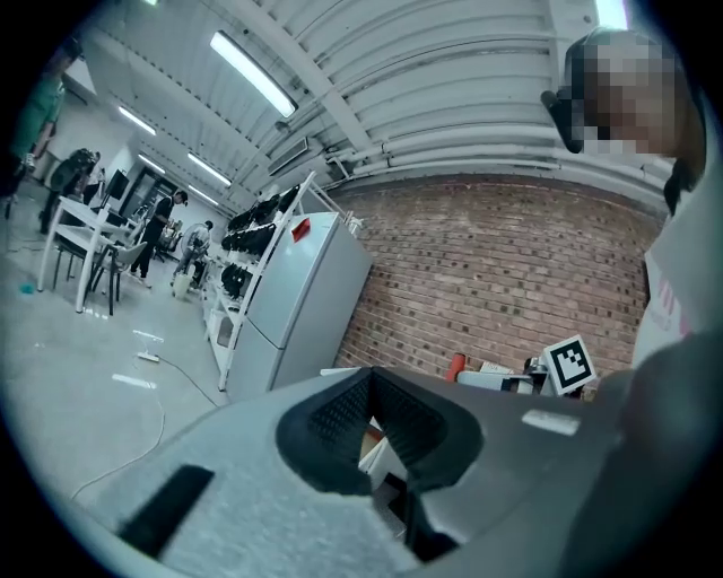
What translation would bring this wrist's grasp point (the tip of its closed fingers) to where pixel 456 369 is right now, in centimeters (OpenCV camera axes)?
(13.9, 8.2, 12.2)

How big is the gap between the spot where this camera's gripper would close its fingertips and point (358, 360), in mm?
1245

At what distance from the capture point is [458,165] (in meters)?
1.313

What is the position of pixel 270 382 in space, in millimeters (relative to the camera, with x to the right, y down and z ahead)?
(-527, 555, 809)

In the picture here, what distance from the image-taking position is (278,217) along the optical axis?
1357 millimetres

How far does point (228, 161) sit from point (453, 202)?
438.8 centimetres

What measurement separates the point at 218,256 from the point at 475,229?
366.9 centimetres

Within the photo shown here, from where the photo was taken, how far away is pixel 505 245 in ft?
3.140

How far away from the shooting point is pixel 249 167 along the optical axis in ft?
9.061

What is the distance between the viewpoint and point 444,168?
4.641 feet

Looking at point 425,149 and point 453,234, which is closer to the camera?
point 453,234

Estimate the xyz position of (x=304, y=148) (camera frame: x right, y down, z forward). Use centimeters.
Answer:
(-76.2, -173.8, 176.1)

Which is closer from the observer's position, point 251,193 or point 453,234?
point 453,234

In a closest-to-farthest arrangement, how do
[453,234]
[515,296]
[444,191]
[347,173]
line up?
1. [515,296]
2. [453,234]
3. [444,191]
4. [347,173]

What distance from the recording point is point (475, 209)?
3.821ft

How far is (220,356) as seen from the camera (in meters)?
1.195

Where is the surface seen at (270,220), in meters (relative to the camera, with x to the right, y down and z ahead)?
(-0.991, -0.674, 1.606)

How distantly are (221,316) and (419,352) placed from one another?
6.268 feet

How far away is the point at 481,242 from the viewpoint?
3.473ft

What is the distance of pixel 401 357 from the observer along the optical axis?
3.559ft

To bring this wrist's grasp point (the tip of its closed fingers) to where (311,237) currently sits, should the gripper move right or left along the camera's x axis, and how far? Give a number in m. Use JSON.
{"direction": "left", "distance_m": 0.338}

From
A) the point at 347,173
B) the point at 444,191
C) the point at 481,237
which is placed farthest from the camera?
the point at 347,173

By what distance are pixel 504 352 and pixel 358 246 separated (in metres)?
1.170

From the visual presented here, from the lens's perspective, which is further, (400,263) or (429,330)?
(400,263)

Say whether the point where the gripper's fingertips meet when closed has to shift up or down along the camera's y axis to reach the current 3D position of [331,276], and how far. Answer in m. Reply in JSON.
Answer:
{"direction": "up", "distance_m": 0.105}

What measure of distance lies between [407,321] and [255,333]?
1024mm

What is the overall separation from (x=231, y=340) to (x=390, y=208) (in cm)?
185.8
